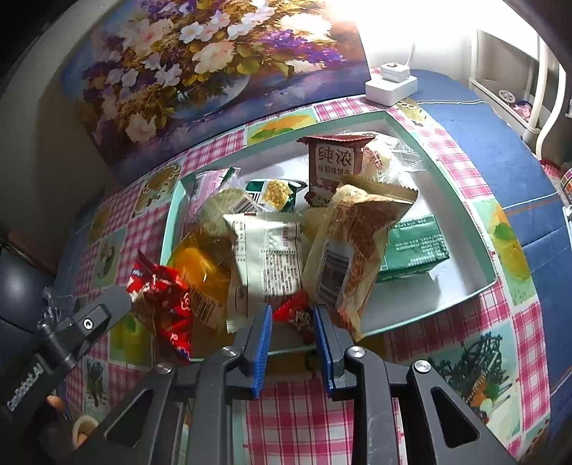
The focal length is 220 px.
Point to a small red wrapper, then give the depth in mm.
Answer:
(295,313), 150 mm

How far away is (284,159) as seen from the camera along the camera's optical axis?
0.870ft

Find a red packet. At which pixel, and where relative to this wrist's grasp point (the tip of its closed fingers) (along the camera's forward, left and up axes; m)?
(168, 300), offset (0.014, 0.092, 0.000)

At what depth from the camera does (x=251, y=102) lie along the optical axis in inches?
12.28

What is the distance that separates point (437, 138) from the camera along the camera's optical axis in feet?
0.715

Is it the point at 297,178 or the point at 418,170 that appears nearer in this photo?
the point at 418,170

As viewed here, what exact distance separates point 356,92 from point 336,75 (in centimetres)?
4.6

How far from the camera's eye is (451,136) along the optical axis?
213 millimetres

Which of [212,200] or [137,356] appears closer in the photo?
[212,200]

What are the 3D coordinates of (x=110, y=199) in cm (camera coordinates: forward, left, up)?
(43.8, 48.8, 14.3)

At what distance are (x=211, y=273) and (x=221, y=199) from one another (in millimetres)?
69

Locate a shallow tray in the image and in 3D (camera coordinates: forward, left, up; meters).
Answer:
(461,222), at (0.152, -0.155, 0.027)

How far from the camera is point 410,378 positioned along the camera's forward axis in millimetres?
60

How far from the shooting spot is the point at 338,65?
256 millimetres

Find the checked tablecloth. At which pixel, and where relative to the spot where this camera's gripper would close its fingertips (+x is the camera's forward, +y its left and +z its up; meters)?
[304,422], offset (0.020, -0.012, -0.113)

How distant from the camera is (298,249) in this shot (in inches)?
6.66

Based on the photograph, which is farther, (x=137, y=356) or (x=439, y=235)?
(x=137, y=356)

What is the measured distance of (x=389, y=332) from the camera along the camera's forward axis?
0.526ft

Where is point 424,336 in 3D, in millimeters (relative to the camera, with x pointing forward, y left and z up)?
(148, -113, -70)

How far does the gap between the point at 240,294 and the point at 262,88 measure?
33.5cm

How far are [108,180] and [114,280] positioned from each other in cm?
45.4
